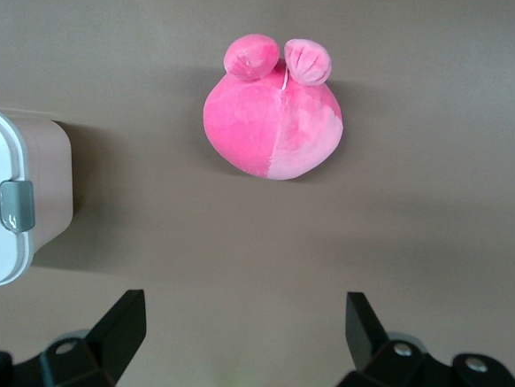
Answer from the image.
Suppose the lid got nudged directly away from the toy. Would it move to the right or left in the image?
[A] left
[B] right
A

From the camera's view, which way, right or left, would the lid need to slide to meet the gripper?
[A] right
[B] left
A

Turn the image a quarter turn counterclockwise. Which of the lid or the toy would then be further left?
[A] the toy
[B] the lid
A

